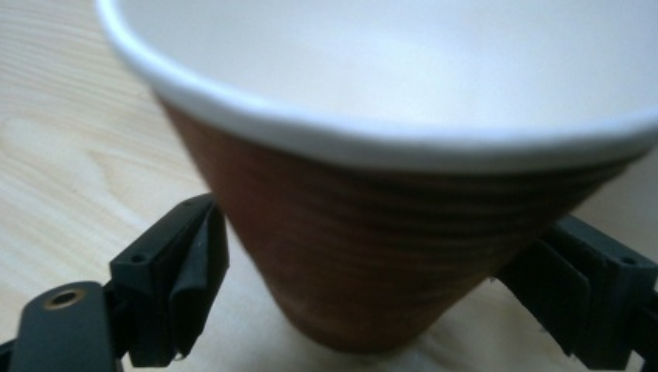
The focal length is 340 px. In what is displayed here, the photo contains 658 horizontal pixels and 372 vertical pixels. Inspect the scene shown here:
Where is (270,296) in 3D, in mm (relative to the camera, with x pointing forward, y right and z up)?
(130, -22, -43)

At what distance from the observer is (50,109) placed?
0.21 meters

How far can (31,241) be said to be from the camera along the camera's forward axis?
0.14 meters

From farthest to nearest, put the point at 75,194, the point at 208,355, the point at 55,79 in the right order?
the point at 55,79, the point at 75,194, the point at 208,355

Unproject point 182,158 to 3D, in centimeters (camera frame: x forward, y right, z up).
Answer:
(17.9, -7.8, 1.4)

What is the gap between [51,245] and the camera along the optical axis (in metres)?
0.14

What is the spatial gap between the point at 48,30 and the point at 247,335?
30.9 cm

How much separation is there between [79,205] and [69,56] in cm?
15.6

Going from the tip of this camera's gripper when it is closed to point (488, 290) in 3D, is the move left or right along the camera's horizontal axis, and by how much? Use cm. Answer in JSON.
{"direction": "right", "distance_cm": 5.5}

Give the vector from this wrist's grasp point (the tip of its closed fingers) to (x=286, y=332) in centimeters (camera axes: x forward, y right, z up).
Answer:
(1.0, -2.4, -4.7)

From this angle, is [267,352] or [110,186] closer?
[267,352]

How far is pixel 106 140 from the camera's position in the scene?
188 millimetres

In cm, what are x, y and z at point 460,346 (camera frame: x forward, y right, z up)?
(11.9, 4.7, -5.7)

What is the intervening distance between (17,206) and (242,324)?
126 mm

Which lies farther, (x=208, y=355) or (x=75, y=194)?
(x=75, y=194)

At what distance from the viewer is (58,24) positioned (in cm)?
28.2

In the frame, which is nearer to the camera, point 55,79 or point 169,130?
point 169,130

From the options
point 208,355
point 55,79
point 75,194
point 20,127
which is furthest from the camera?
point 55,79

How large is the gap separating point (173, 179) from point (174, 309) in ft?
0.40

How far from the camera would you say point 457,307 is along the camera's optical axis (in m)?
0.13

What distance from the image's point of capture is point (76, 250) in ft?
0.47

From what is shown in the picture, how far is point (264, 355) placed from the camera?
0.384 feet

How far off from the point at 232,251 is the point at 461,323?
0.10 m

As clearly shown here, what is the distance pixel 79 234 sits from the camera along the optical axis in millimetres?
148

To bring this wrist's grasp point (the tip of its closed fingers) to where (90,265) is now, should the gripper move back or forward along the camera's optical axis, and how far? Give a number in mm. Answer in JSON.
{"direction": "forward", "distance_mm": 26}

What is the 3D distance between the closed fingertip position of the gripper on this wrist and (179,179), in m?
0.10

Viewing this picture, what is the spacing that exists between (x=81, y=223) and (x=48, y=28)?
226mm
